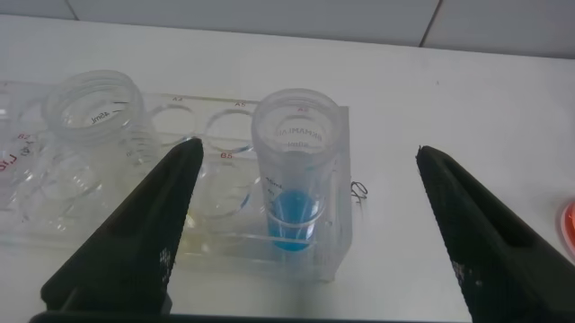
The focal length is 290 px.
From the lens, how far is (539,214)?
0.212 m

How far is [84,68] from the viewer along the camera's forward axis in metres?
0.299

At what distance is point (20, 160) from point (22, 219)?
0.196ft

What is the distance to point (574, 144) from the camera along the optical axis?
25.0cm

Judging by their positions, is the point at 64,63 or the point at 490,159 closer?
the point at 490,159

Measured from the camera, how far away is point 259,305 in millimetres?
176

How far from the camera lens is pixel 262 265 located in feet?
0.620

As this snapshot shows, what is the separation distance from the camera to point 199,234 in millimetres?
191

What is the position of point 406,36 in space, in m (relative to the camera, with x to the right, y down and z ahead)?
(0.132, -0.140, 0.316)

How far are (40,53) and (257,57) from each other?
0.771 ft

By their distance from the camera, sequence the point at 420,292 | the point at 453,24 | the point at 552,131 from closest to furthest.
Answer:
the point at 420,292 → the point at 552,131 → the point at 453,24

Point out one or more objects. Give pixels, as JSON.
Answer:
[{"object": "blue tube", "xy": [296, 170]}, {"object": "clear rack", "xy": [224, 144]}]

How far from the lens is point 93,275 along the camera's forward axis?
0.066 m

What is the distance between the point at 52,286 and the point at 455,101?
12.38 inches

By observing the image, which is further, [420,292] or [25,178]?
[25,178]

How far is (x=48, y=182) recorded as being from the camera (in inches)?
8.37

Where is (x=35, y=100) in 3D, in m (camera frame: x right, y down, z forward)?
(-0.236, -0.060, 0.272)

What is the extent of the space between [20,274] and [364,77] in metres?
0.314
